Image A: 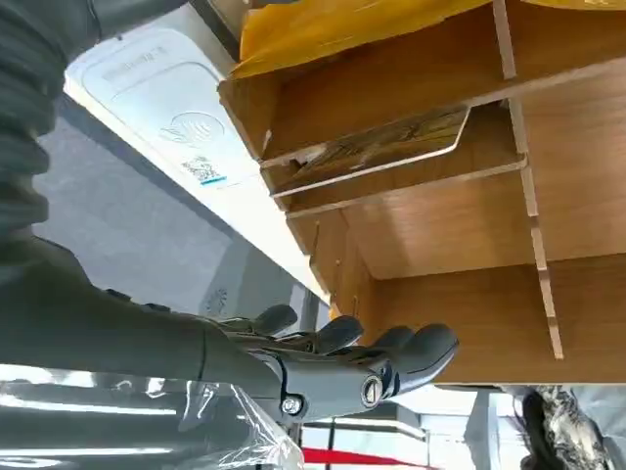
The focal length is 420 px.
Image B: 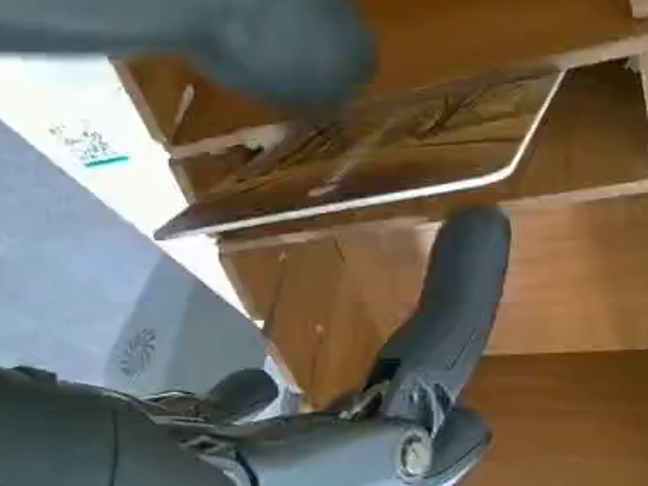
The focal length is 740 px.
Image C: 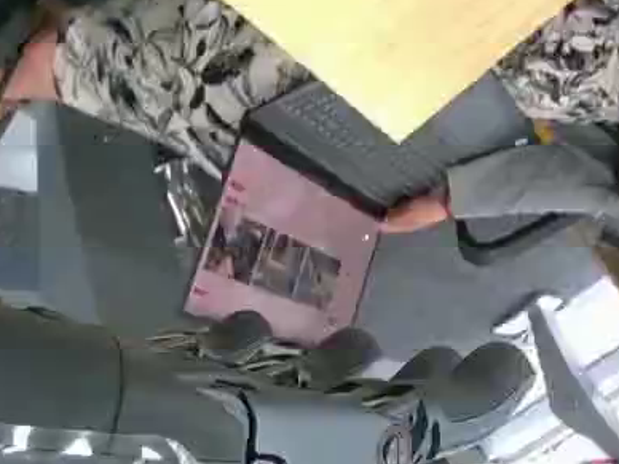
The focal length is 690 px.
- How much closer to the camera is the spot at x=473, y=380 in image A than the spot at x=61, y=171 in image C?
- 99.7 cm
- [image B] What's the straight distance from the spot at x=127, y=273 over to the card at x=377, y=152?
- 214.4 cm
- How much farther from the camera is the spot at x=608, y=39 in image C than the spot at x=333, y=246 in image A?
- 46.1 cm
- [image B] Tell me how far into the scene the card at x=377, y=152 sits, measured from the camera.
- 11.0 cm
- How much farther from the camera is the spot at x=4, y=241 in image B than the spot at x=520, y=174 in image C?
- 116.6 cm
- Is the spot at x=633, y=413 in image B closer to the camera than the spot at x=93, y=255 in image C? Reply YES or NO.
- YES
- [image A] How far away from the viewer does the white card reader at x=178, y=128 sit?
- 24.0 cm
